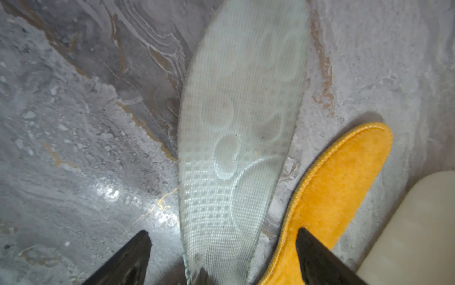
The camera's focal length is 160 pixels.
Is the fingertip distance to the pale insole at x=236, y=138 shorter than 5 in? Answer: yes
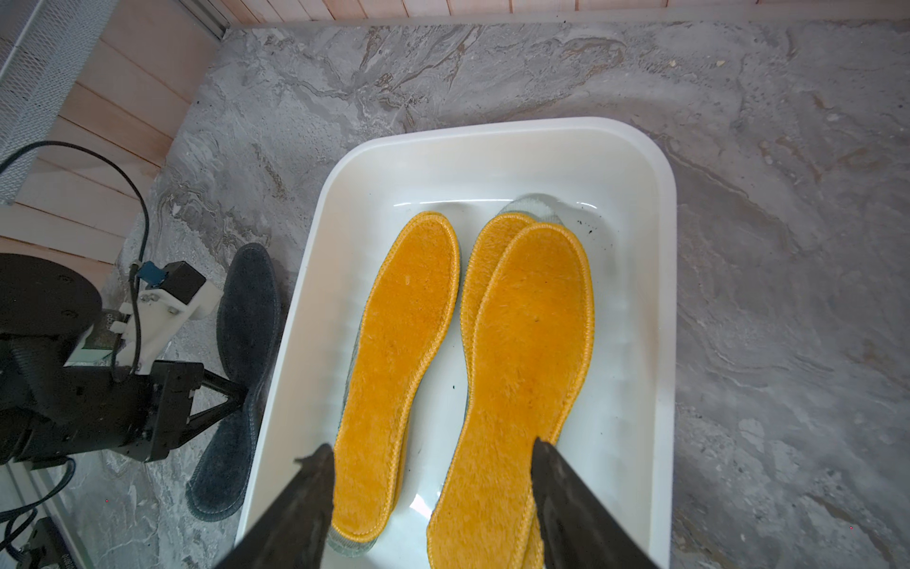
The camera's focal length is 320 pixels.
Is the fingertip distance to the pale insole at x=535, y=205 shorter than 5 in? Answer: no
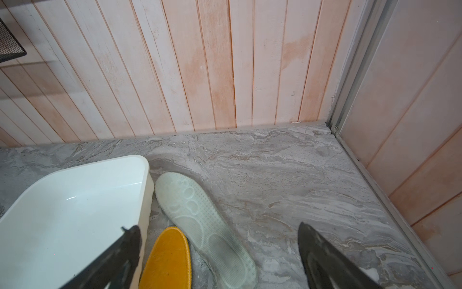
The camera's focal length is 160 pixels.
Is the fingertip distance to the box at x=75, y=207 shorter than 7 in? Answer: no
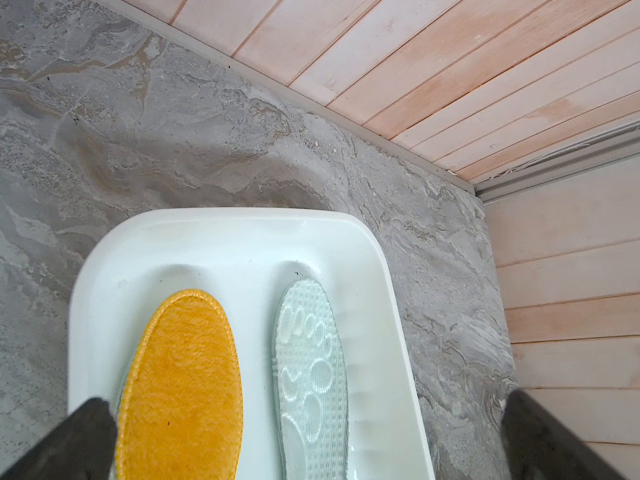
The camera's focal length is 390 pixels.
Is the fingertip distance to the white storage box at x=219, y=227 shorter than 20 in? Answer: yes
